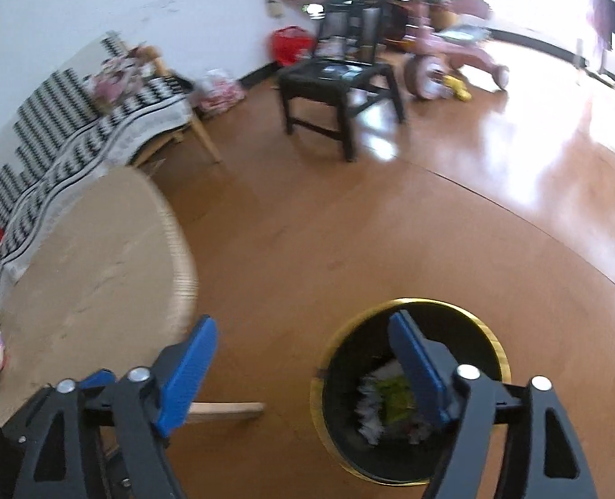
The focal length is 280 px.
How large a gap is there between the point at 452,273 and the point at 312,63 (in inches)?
39.14

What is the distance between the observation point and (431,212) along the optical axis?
72.3 cm

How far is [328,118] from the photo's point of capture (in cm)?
117.4

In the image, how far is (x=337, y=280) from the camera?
27.17 inches

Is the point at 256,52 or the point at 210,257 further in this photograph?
the point at 256,52

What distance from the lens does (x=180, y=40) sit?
126.5cm

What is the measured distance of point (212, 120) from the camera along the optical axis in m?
1.599

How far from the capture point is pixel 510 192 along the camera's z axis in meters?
0.681

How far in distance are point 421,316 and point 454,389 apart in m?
0.324

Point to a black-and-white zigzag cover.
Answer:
(64,131)

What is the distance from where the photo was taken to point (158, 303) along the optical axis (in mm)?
217

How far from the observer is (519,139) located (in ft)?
2.603

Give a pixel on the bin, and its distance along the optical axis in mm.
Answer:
(501, 358), 265 mm

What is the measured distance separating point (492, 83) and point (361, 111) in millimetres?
981

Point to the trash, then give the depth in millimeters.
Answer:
[387, 401], 452 millimeters

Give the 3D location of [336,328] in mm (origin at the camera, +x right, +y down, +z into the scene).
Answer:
(66, 180, 619)

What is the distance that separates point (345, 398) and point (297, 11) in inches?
97.82

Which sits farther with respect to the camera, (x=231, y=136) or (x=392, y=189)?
(x=231, y=136)

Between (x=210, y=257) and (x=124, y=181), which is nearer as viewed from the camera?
(x=124, y=181)

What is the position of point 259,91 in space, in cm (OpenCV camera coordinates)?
(-32.4, -108.2, 167.0)
